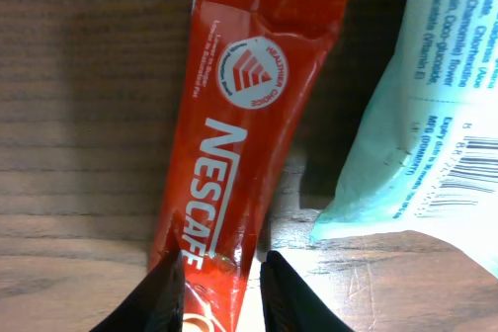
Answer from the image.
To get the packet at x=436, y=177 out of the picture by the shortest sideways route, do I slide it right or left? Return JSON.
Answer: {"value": "right"}
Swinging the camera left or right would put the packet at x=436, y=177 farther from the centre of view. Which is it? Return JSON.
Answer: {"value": "left"}
